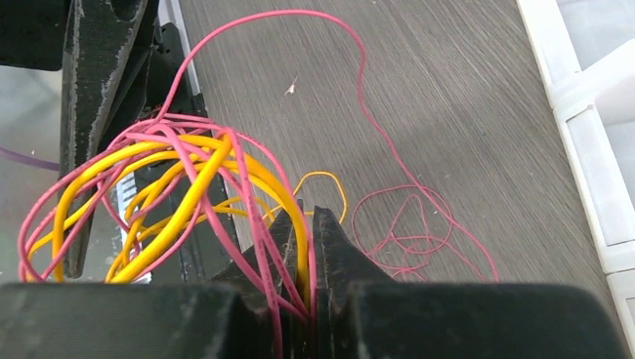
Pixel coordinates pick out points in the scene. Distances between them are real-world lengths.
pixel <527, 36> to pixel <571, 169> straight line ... 12.8 centimeters
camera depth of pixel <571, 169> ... 31.6 centimeters
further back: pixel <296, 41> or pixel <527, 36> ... pixel <296, 41>
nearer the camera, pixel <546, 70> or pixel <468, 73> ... pixel <546, 70>
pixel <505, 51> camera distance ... 36.8 centimeters
